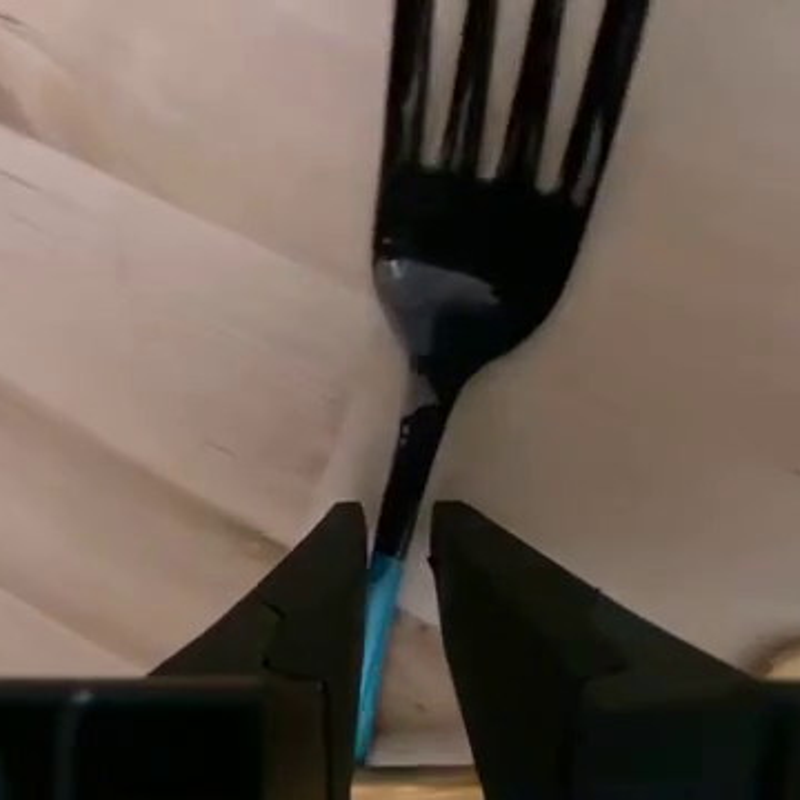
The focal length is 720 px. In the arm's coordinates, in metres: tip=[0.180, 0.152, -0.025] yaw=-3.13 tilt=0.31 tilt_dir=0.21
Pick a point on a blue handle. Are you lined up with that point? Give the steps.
Blue handle: pixel (383, 574)
Where the gripper would land: (410, 526)
Gap right in the image ≈ 0.000 m
Gap up in the image ≈ 0.002 m
Image right, in the arm's axes = (cos(yaw), sin(yaw)) = (cos(-3.13), sin(-3.13)) = (-1.000, -0.012)
Image up, in the arm's axes = (-sin(yaw), cos(yaw)) = (0.012, -1.000)
Move = gap right × image right + gap up × image up = 0.000 × (-1.000, -0.012) + 0.002 × (0.012, -1.000) = (0.000, -0.002) m
New position = tip + move = (0.180, 0.152) + (0.000, -0.002) = (0.180, 0.150) m
Distance to move = √(0.000² + (-0.002)²) = 0.002 m
Lined up (within 0.02 m)? 0.002 < 0.02, so yes
